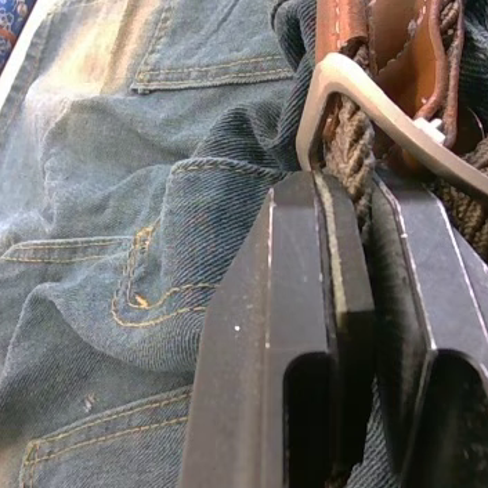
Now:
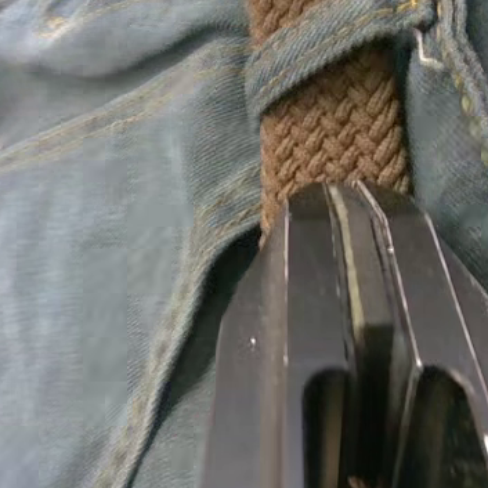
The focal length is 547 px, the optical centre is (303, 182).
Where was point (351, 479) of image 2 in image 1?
on the gripper
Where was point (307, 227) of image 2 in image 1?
on the gripper
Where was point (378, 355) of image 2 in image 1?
on the gripper
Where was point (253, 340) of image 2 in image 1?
on the gripper
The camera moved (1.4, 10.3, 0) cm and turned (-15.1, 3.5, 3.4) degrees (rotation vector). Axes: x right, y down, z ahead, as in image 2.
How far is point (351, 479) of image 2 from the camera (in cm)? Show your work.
In image 1: it moves with the camera, so can't triangulate
Estimated depth ≈ 6.6 cm
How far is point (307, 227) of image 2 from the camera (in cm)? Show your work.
In image 1: it moves with the camera, so can't triangulate
Estimated depth ≈ 7.1 cm
